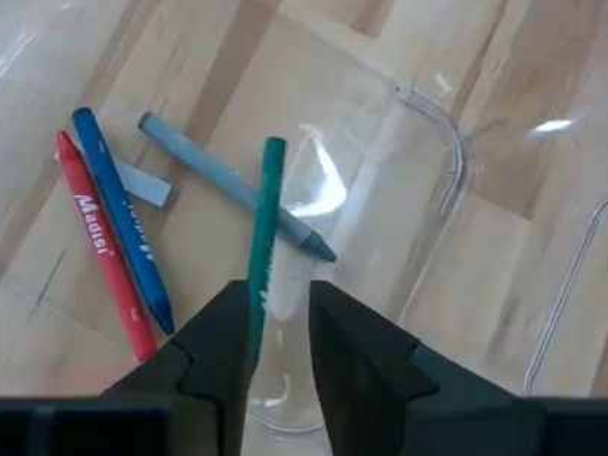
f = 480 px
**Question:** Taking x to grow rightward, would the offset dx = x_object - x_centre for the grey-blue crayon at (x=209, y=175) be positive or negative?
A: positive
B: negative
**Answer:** B

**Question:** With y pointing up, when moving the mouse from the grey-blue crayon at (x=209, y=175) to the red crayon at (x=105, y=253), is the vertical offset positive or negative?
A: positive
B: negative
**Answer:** B

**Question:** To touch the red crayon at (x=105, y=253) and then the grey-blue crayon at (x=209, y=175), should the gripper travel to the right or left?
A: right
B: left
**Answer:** A

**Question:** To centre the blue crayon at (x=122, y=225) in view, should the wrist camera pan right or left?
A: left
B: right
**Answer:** A

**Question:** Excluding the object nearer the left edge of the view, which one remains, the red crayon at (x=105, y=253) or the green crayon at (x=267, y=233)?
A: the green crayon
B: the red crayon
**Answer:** A

